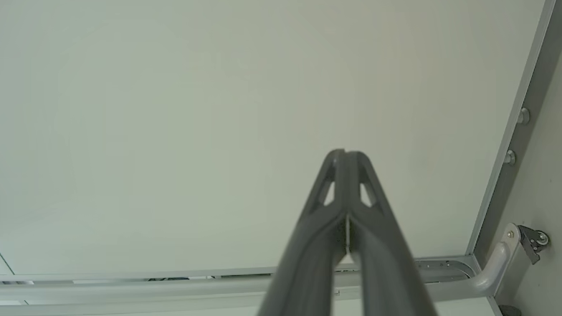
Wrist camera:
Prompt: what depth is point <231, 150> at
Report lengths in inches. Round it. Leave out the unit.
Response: 29

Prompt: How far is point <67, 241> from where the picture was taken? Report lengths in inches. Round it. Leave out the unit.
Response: 34

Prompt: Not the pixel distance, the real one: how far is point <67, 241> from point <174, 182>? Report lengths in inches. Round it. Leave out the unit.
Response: 12

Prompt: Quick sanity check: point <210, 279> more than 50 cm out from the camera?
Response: yes

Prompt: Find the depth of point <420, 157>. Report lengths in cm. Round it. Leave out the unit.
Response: 73

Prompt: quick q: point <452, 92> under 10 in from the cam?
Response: no

